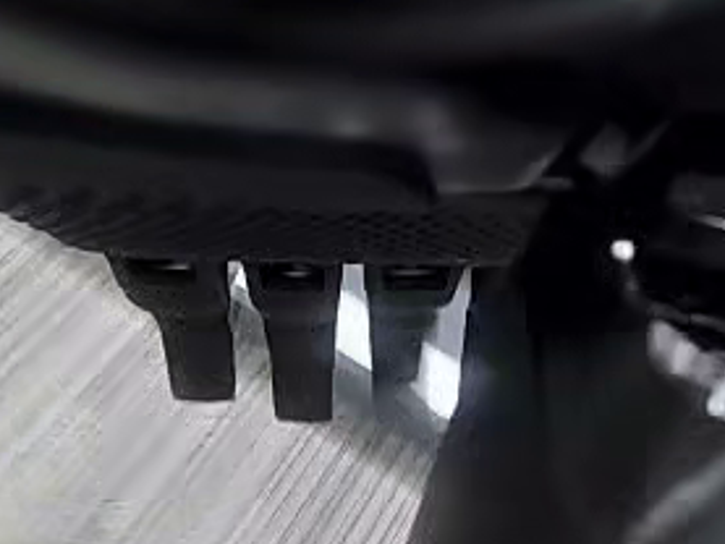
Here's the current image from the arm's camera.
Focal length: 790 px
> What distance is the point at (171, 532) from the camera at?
Around 0.596 metres.
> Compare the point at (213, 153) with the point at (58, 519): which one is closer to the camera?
The point at (213, 153).
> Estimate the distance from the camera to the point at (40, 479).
Around 0.591 metres.
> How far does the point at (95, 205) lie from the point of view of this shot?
Around 0.074 metres.
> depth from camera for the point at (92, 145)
Around 0.065 metres.
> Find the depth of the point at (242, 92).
Around 0.060 metres.
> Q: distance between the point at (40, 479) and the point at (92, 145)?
Around 0.594 metres.
